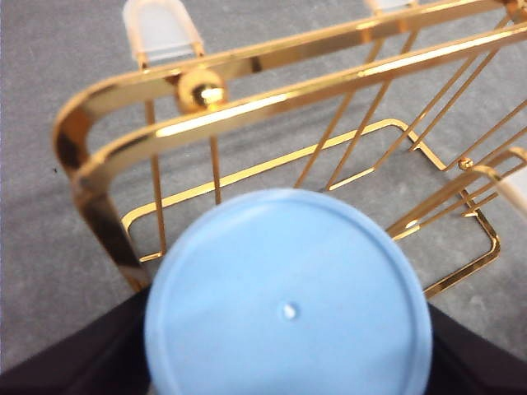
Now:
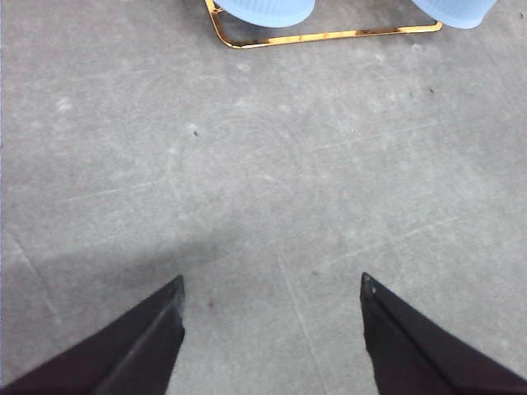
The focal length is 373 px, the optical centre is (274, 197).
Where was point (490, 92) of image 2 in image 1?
out of view
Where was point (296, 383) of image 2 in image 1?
out of view
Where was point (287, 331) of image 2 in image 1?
out of view
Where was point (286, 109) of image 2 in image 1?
out of view
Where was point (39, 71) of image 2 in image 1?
out of view
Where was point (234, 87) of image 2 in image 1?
out of view
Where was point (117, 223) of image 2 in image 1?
out of view
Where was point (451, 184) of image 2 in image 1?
out of view
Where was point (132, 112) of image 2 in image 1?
out of view
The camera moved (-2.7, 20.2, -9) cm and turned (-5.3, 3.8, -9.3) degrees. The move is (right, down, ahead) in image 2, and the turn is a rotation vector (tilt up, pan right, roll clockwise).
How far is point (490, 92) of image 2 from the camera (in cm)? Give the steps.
Match in image 1: out of view, so can't triangulate
Estimated depth ≈ 35.7 cm
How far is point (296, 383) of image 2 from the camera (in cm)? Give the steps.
Match in image 1: out of view, so can't triangulate
Estimated depth ≈ 21.6 cm
